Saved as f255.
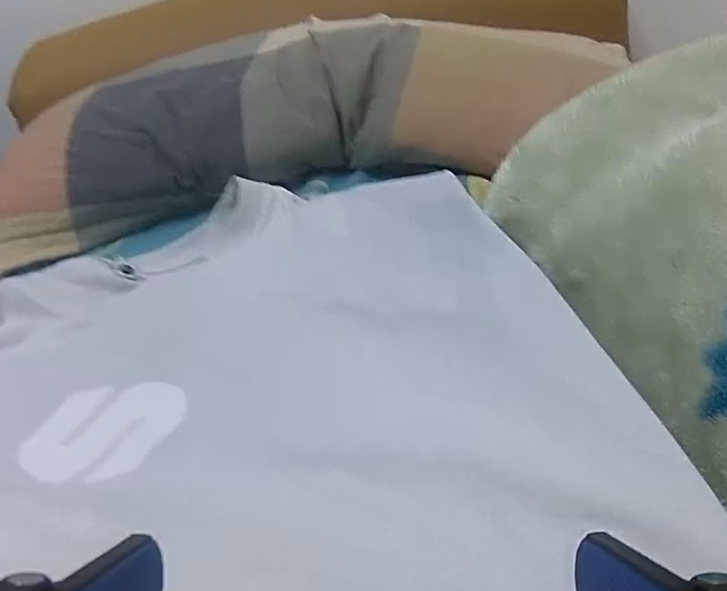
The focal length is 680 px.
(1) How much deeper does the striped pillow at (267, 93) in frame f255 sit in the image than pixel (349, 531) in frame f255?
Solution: 0.326 meters
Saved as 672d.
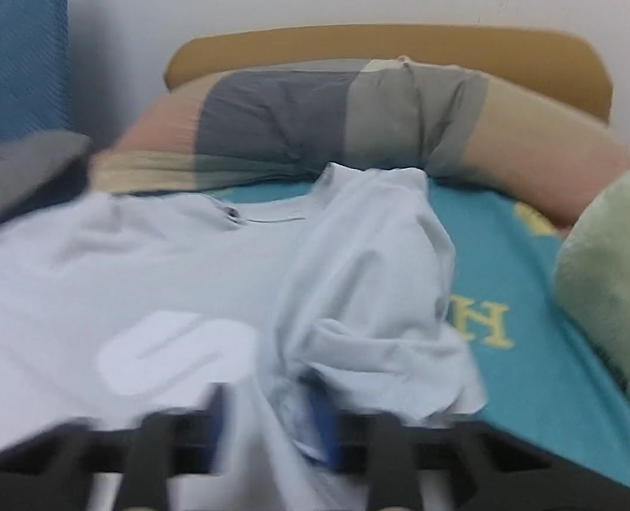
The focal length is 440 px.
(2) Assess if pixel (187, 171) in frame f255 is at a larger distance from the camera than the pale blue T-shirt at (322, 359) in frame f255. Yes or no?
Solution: yes
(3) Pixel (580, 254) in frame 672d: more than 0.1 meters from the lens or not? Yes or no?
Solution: yes
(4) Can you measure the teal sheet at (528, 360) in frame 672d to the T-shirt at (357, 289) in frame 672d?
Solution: 0.129 meters
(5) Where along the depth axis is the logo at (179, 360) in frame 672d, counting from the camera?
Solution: 0.221 meters
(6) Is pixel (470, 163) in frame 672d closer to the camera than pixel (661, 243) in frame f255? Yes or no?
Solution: no
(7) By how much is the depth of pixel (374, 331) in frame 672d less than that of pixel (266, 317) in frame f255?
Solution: 0.211 meters
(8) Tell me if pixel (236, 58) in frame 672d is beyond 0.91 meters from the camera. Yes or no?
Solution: no
